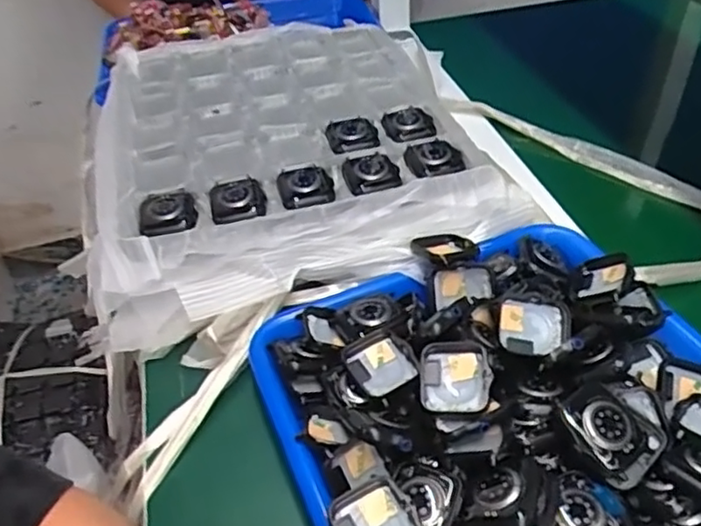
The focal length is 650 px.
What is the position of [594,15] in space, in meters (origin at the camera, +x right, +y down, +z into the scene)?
(0.363, -0.369, 0.960)

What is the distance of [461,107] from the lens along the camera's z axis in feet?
2.125

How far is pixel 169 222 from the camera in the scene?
44.6 centimetres

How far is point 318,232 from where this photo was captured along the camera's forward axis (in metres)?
0.443

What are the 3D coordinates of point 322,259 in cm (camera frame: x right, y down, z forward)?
(-1.9, -0.2, 45.6)

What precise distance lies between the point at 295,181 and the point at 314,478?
0.215 metres

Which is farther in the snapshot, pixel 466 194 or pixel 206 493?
pixel 466 194

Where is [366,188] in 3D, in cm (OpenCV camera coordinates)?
(1.2, -5.3, 46.1)

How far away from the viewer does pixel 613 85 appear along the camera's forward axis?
1.047 metres

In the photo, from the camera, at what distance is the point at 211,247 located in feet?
1.394

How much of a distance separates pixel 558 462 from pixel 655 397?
0.217 ft

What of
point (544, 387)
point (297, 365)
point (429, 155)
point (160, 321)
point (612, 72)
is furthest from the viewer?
point (612, 72)

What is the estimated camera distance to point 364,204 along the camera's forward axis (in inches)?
17.59

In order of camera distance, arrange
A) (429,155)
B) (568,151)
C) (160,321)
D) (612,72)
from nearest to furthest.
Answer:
(160,321) → (429,155) → (568,151) → (612,72)

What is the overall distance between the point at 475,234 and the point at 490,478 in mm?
186

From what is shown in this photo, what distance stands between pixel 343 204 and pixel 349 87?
18.0 cm

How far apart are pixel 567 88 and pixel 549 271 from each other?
0.725 metres

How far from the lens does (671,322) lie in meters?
0.388

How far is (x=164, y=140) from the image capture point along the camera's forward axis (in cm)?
53.6

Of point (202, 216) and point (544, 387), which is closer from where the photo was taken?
point (544, 387)

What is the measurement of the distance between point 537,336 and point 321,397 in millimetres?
133

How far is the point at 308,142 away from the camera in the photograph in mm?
525

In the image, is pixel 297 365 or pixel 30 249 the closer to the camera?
pixel 297 365
